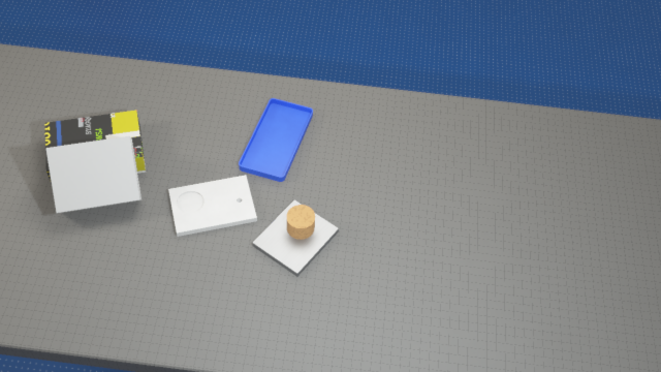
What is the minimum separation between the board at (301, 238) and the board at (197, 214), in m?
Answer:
0.022m.
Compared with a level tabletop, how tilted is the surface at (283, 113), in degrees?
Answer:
0°.
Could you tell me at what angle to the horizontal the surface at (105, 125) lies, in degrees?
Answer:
0°.
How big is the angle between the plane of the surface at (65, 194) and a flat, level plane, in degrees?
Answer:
36°.
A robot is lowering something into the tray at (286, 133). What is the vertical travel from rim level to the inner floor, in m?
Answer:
0.010m.
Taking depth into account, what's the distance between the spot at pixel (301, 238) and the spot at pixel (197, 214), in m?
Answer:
0.151m.
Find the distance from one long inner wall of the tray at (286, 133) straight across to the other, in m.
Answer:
0.069m.
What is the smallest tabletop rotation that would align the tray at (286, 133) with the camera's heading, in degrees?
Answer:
14°.
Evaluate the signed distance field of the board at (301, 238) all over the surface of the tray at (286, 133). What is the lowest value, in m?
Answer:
0.043m.
